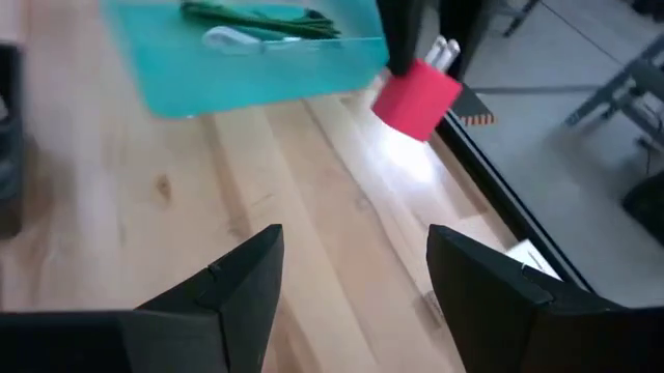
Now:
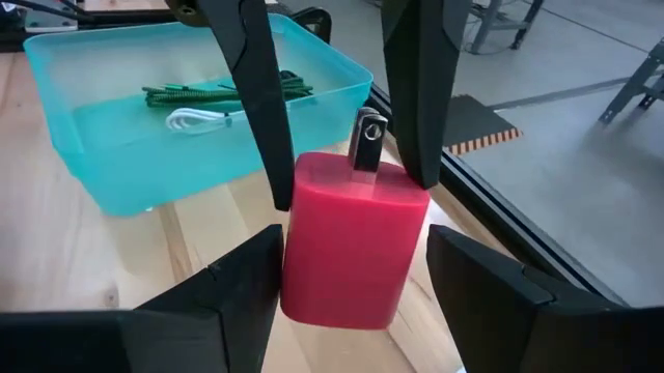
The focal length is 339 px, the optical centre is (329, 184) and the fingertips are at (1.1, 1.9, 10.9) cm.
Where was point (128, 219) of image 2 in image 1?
[172, 121]
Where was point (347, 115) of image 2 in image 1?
[369, 64]
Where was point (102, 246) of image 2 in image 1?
[151, 140]
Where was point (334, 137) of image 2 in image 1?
[355, 82]
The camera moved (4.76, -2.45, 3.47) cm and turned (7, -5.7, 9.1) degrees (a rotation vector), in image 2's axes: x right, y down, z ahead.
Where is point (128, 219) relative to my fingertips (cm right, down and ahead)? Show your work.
Same point in image 1: (172, 121)
Lens distortion: small
With the camera's turn undone = (172, 121) rotated by (-7, 5.7, -9.1) degrees = (208, 186)
Shift in x = 208 - 128 = 80 px
Pixels from centre = 208 - 329 = -121 px
Depth = (focal length * move right - pixels from centre * move ahead) / shift = (339 * 4.76 - (-121) * 3.47) / 80 = (1613.64 - (-419.87)) / 80 = 2033.51 / 80 = 25.4 cm
Right of the camera = (x - centre x) * depth / focal length = (128 - 329) * 25.4 / 339 = -15.1 cm
Down from the camera = (y - centre y) * depth / focal length = (219 - 184) * 25.4 / 339 = 2.6 cm
Offset = (right, down, depth) - fingertips = (-15.1, 2.6, 25.4) - (1.1, 1.9, 10.9) = (-16.2, 0.7, 14.5) cm
Would the fingertips close on that exact spot? no
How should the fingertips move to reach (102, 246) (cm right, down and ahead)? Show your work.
Same point in image 1: (151, 140)
Lens distortion: small
With the camera's turn undone = (151, 140) rotated by (-7, 5.7, -9.1) degrees = (191, 207)
Shift in x = 191 - 102 = 89 px
Pixels from centre = 191 - 329 = -138 px
Depth = (focal length * move right - pixels from centre * move ahead) / shift = (339 * 4.76 - (-138) * 3.47) / 89 = (1613.64 - (-478.86)) / 89 = 2092.5 / 89 = 23.5 cm
Right of the camera ≈ -16.0 cm
Down from the camera ≈ 4.3 cm
Offset = (right, down, depth) - fingertips = (-16.0, 4.3, 23.5) - (1.1, 1.9, 10.9) = (-17.1, 2.4, 12.6) cm
Would the fingertips close on that exact spot? no
